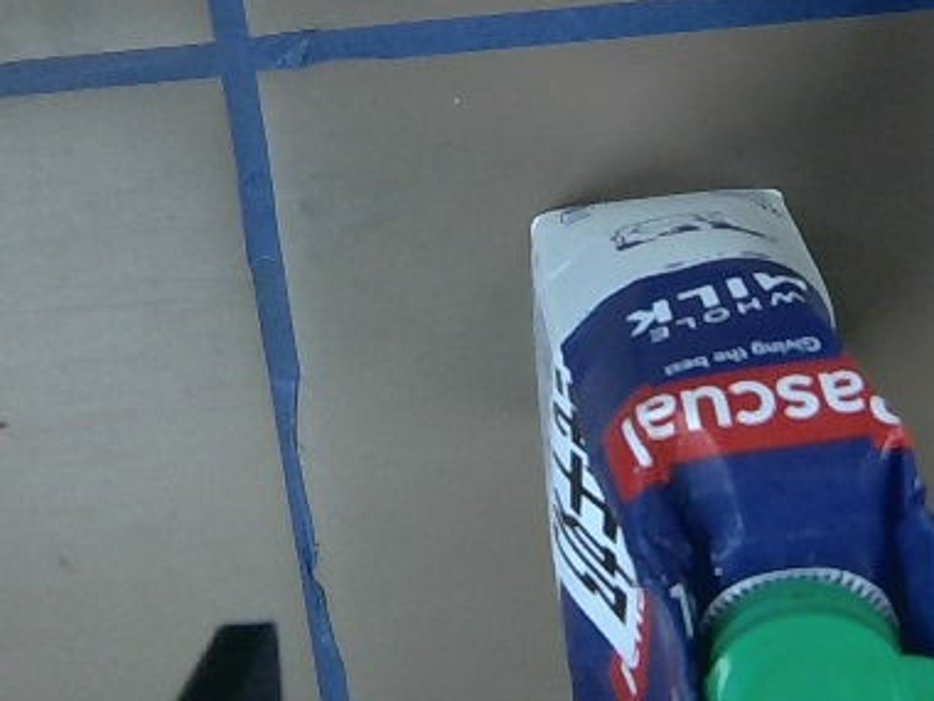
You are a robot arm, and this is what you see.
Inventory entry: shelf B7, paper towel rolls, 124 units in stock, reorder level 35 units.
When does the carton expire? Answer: I can't tell from the photo when the carton expires.
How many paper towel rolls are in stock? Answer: There are 124 units of paper towel rolls in stock.
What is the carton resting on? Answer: The carton is resting on a plain grayish-brown surface.
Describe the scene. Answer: A blue, white and red Pascual whole milk carton with a green cap is on the right, appearing upside down in the view. It is on a grayish-brown surface marked with crossing strips of blue tape. A dark, blurry shape pokes in at the bottom left.
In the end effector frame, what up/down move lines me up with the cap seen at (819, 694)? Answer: 0.4 inches down
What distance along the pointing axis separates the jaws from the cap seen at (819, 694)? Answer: Approximately 0.2 inches
